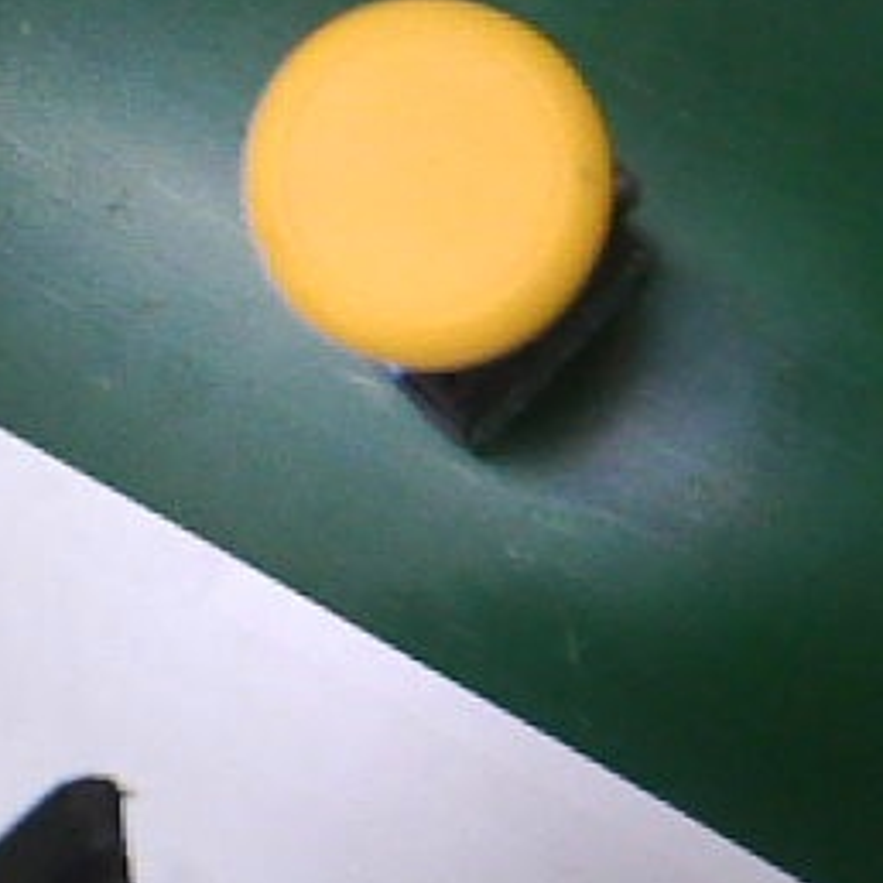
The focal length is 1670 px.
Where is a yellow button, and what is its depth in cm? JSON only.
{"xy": [422, 145], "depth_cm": 16.4}
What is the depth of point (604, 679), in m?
0.237
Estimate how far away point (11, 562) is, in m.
0.299
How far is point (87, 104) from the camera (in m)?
0.244
